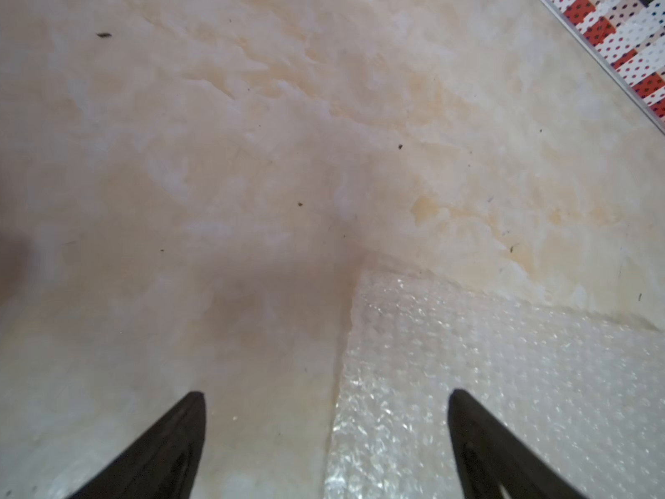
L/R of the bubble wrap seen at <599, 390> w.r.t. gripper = right
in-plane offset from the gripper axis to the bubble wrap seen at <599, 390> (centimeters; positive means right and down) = (18.8, 7.9)
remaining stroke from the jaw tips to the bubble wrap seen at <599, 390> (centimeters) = 6.5
